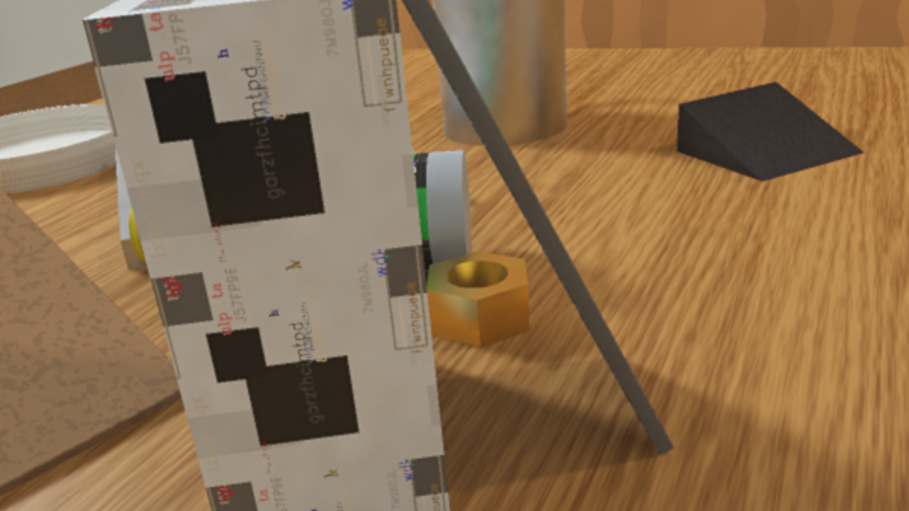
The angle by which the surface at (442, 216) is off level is 73°.
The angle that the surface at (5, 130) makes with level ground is 82°.
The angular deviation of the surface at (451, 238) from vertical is 3°.
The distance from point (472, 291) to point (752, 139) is 0.24 metres.
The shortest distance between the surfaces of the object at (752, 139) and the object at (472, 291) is 0.18 metres.
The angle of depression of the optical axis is 24°.
